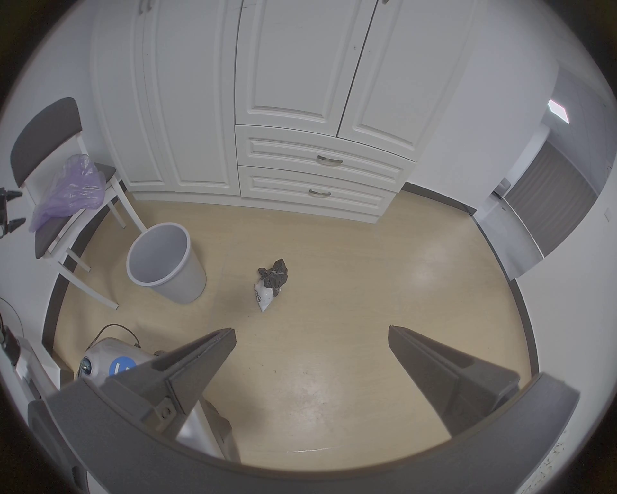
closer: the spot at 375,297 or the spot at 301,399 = The spot at 301,399.
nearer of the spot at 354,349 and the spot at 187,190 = The spot at 354,349.
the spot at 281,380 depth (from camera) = 463 millimetres.
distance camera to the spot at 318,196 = 828 millimetres.
